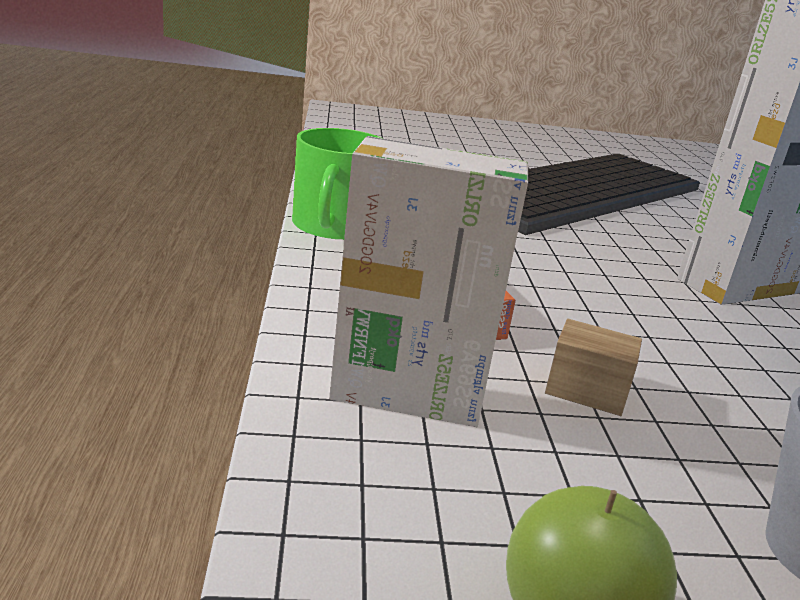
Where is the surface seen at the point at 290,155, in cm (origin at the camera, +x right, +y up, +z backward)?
(-47.9, 63.2, -327.9)

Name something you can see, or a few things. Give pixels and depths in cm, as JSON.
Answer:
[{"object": "block", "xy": [593, 366], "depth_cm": 47.4}, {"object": "keyboard", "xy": [595, 190], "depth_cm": 86.9}]

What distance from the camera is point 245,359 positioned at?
1.767 metres

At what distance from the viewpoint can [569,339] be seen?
481 mm

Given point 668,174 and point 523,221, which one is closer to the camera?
point 523,221

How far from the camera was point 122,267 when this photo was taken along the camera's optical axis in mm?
2117

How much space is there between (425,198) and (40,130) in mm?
3233

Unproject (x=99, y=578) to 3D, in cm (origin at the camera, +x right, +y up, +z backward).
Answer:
(-46.5, -43.1, -116.0)

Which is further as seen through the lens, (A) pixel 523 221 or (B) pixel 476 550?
(A) pixel 523 221

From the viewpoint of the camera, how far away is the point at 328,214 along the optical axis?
642 mm

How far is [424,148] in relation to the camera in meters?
0.413

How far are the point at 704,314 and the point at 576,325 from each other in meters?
0.198

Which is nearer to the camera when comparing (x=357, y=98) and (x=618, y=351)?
(x=618, y=351)

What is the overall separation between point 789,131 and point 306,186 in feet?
1.322

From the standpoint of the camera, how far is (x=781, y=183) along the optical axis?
61.9 centimetres

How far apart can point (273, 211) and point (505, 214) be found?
2.330 metres

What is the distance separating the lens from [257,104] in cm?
404.4

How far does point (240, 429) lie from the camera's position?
423 millimetres
